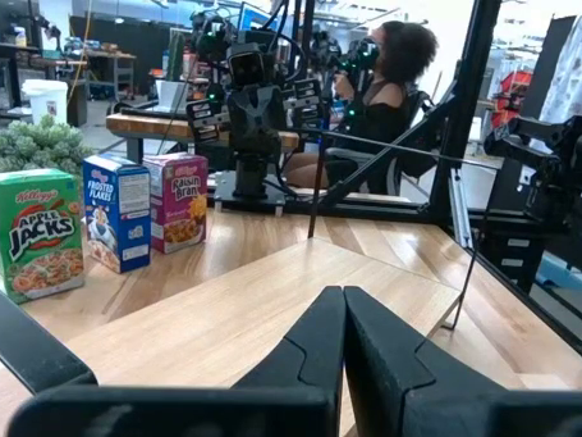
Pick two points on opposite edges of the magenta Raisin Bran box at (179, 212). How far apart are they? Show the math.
Real size ≈ 12.8 cm
Opposite edges: (174, 154), (183, 248)
Size in the image = √((183 − 174)² + (248 − 154)²) = 94 px
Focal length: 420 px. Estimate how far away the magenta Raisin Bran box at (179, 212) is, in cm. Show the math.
Distance = focal length × real size / size in the image = 420 × 12.8 / 94 = 57.2 cm
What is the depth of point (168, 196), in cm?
52.7
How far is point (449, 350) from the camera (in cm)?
42.1
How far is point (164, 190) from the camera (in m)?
0.519
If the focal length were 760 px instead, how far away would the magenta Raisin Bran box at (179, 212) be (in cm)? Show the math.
Distance = focal length × real size / size in the image = 760 × 12.8 / 94 = 103.5 cm
